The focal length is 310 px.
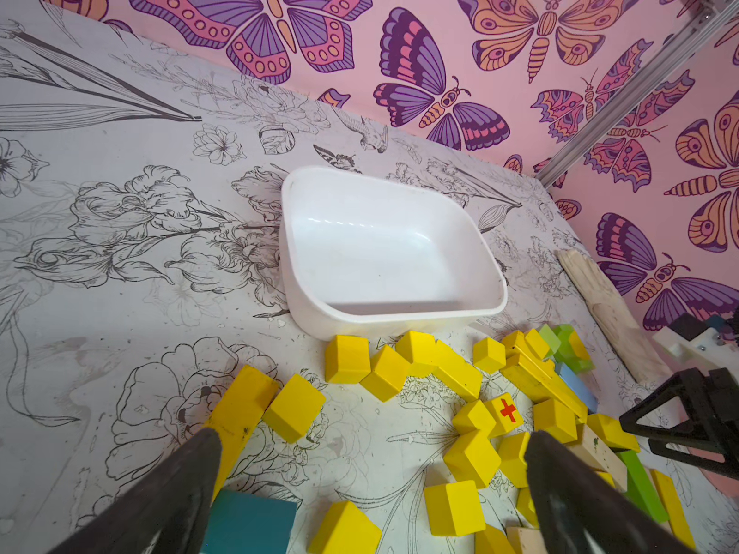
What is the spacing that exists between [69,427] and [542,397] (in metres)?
0.409

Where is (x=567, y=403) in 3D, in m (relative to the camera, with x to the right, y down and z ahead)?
(0.221, 0.132, 0.344)

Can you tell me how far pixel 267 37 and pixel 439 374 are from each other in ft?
1.656

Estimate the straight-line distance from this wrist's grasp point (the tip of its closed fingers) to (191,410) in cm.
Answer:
17.6

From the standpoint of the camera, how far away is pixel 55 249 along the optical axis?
9.17 inches

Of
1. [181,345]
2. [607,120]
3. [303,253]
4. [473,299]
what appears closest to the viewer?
[181,345]

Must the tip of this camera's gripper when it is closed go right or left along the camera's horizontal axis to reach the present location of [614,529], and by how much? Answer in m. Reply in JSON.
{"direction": "right", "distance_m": 0.047}

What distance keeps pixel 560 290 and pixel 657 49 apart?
525 mm

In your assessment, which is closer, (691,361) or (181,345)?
(181,345)

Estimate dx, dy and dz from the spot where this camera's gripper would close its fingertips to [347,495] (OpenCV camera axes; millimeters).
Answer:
(-18, 100, 133)

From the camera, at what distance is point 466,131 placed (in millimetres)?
672

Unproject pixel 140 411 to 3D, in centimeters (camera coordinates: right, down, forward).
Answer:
(-14.7, 8.1, 20.5)

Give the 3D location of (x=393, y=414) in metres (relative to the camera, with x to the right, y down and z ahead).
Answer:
(0.021, 0.114, 0.277)

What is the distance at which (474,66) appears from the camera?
22.38 inches

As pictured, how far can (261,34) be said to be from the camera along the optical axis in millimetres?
459

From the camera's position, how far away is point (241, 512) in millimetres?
185

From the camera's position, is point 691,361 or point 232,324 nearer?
point 232,324

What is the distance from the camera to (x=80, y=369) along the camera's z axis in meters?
0.203

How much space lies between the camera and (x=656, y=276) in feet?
2.021

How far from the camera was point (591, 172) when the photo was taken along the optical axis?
0.734 metres

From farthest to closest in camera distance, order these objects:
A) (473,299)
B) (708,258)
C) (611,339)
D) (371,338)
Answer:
1. (708,258)
2. (611,339)
3. (473,299)
4. (371,338)

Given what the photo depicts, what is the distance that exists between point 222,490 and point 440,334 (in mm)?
240

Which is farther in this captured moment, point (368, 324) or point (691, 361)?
point (691, 361)

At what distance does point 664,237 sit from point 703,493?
0.425 m

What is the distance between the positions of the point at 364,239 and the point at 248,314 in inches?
6.36

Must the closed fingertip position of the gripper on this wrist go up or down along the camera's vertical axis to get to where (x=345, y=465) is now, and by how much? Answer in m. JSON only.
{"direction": "down", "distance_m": 0.085}

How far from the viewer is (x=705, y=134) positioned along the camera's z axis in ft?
1.839
